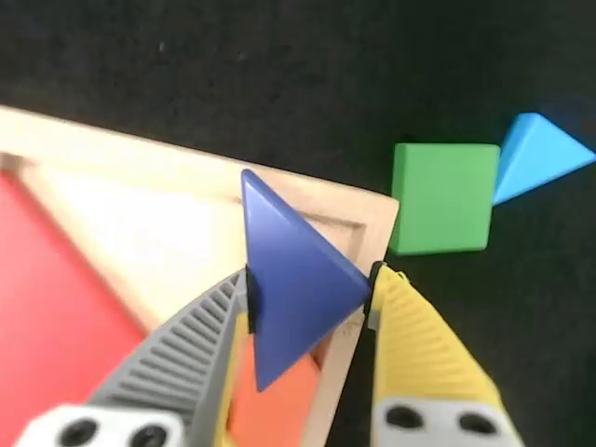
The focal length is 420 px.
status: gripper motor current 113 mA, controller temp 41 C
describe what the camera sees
A gripper is holding a dark blue triangular piece over the corner of a wooden tray with red and orange pieces in it, with a green square block and a light blue triangular block beside it.

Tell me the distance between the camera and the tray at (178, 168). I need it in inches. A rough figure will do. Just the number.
5

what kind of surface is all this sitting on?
It's a dark, black surface that looks like cloth.

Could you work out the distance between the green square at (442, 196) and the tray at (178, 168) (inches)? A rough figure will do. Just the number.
3

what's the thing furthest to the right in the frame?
It's a light blue triangular block.

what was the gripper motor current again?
113 mA

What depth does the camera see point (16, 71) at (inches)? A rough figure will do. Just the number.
4

